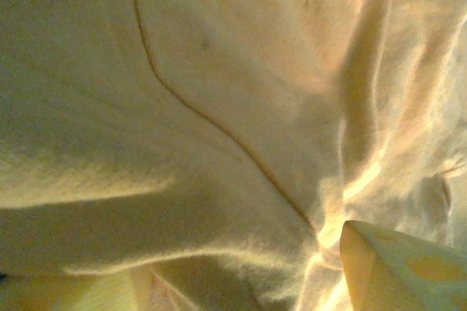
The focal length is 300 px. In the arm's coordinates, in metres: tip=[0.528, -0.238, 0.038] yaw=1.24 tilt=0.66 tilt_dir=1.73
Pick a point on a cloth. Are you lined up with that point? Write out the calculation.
Cloth: at (213, 103)
Where the gripper would land if it went straight down: (249, 236)
Offset right in the image ~ -0.004 m
Offset up in the image ~ 0.041 m
Image right, in the arm's axes = (cos(yaw), sin(yaw)) = (cos(1.24), sin(1.24)) = (0.325, 0.946)
Image up, in the arm's axes = (-sin(yaw), cos(yaw)) = (-0.946, 0.325)
Move = offset right * image right + offset up * image up = -0.004 * (0.325, 0.946) + 0.041 * (-0.946, 0.325) = (-0.040, 0.010) m
Target = tip + move = (0.528, -0.238) + (-0.040, 0.010) = (0.488, -0.228) m
Distance to move = sqrt((-0.040)**2 + 0.010**2) = 0.041 m
Lined up (within 0.02 m)? 0.041 >= 0.02, so no
